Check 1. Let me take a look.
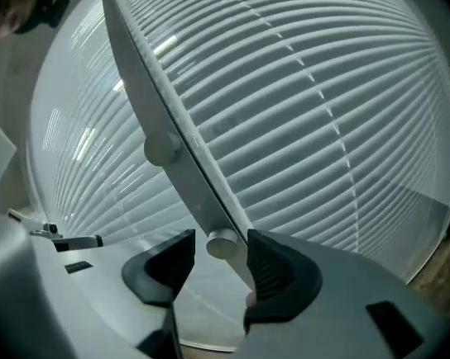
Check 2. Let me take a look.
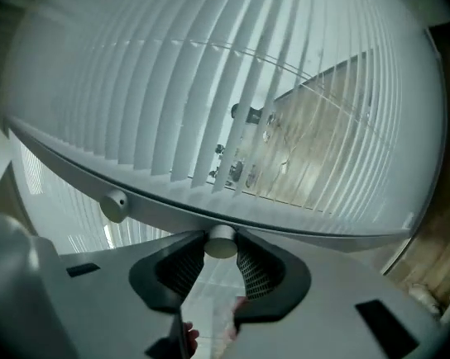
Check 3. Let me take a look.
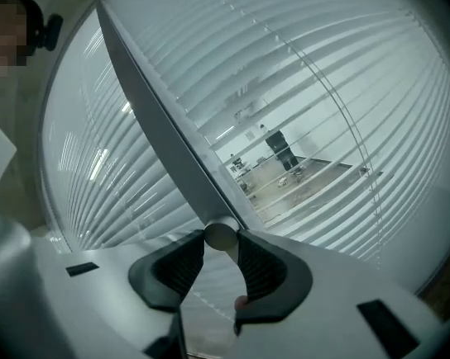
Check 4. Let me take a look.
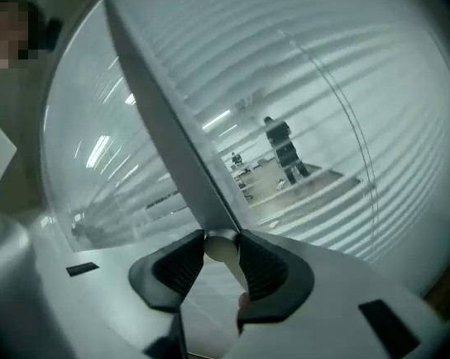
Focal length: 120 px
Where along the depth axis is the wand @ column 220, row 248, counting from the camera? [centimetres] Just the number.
10.1
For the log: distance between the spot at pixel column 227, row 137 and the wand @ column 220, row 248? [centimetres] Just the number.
10.0
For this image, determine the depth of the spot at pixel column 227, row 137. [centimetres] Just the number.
11.4
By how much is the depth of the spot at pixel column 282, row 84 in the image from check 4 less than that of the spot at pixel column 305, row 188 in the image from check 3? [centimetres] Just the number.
3.1
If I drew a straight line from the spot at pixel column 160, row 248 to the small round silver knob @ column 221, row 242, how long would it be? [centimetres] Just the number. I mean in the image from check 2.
5.5
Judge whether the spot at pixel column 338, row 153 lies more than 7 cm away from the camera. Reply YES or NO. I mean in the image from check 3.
YES
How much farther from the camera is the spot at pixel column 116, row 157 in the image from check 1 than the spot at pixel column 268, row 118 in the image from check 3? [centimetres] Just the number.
4.3
